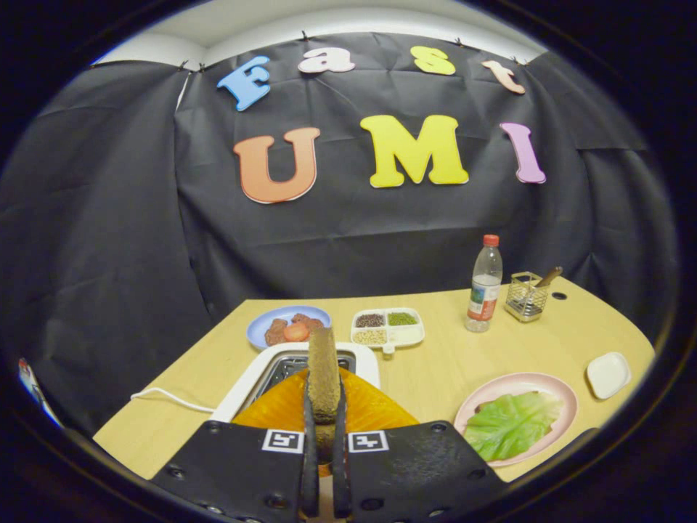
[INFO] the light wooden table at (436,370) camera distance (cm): 35
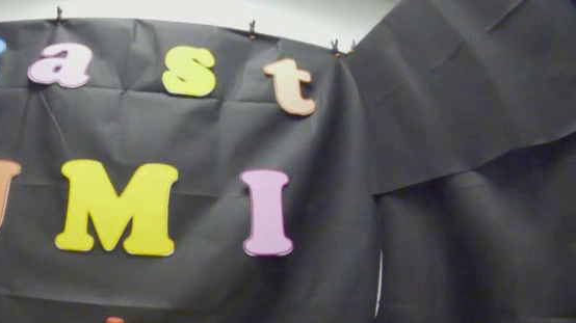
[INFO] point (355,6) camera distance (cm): 175
